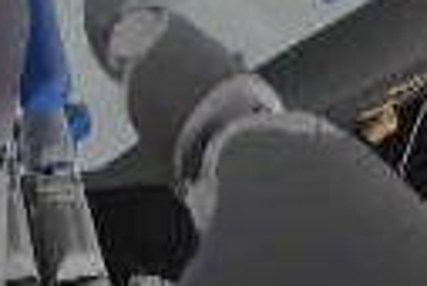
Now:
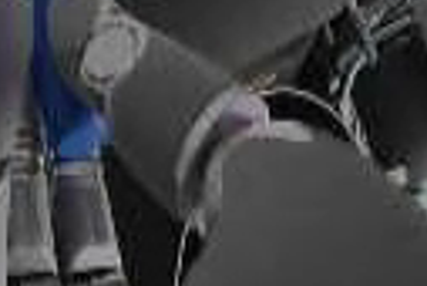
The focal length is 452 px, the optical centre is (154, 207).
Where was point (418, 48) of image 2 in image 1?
out of view
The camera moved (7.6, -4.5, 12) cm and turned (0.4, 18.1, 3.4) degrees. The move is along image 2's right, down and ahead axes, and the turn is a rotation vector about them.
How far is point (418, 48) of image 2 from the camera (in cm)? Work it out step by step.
Match in image 1: out of view, so can't triangulate
Depth by eye ≈ 110.6 cm
